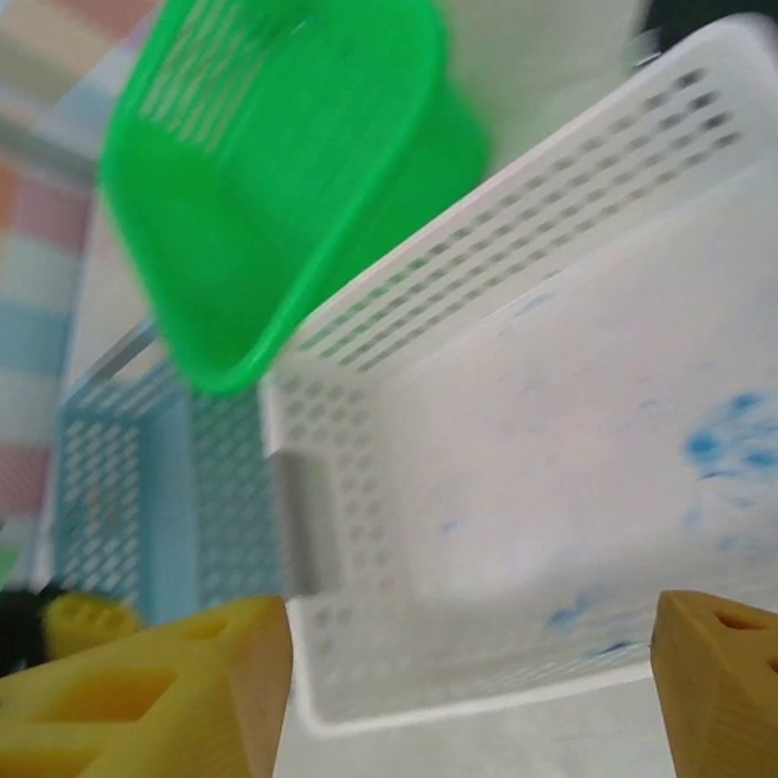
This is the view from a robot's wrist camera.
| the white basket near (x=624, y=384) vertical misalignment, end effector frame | down by 0.068 m |
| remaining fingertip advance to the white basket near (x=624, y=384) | 0.222 m |
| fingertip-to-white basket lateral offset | right by 0.080 m |
